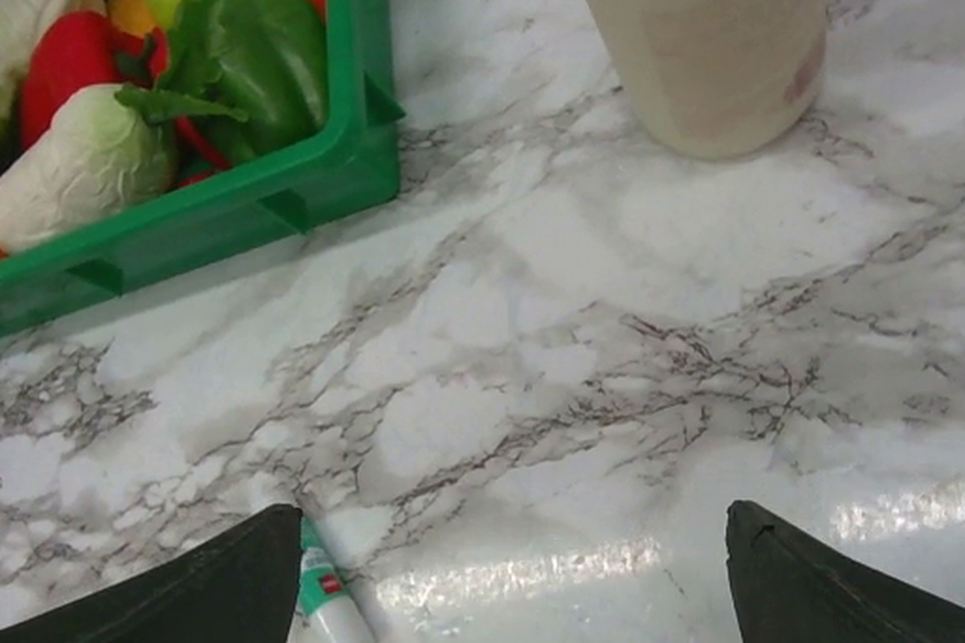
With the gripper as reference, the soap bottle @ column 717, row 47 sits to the right.
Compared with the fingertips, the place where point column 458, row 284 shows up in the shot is higher.
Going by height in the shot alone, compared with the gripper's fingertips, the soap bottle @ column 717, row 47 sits higher.
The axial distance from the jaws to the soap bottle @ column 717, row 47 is 16.0 cm.
